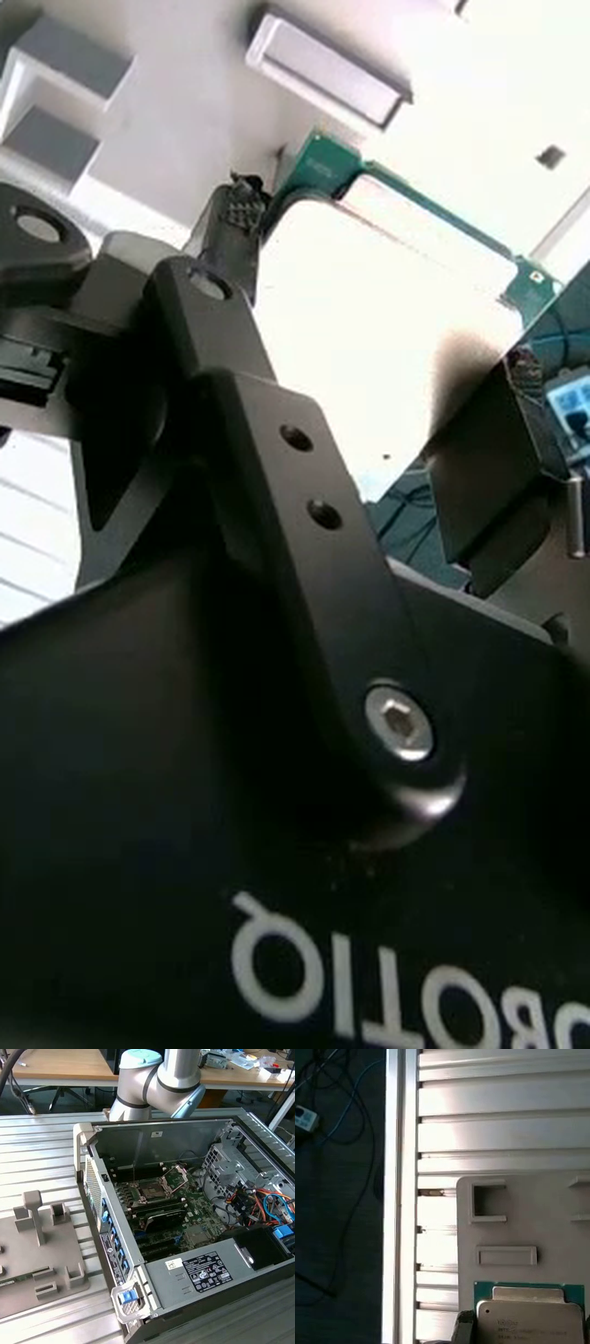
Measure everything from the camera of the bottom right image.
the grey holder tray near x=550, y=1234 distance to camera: 34.6cm
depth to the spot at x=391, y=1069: 38.8cm
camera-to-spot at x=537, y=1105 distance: 36.0cm
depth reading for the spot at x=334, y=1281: 111.8cm
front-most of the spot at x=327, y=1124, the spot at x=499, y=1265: the spot at x=499, y=1265
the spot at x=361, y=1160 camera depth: 113.4cm
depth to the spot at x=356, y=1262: 110.9cm
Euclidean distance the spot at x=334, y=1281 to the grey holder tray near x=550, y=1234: 92.8cm
